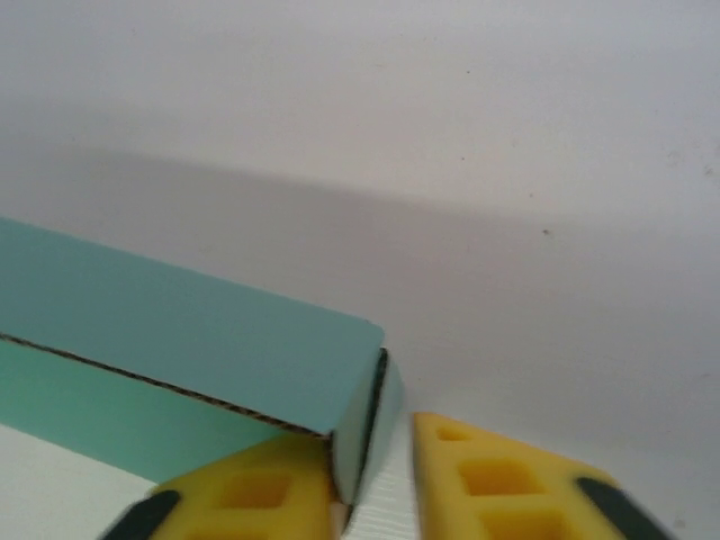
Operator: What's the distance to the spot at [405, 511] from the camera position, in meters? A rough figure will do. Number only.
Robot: 0.18
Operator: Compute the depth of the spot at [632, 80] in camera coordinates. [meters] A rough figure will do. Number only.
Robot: 0.23
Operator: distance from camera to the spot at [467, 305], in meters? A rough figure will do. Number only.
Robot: 0.20
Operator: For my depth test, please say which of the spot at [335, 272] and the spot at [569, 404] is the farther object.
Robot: spot at [335, 272]
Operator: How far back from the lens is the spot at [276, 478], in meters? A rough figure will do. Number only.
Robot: 0.07
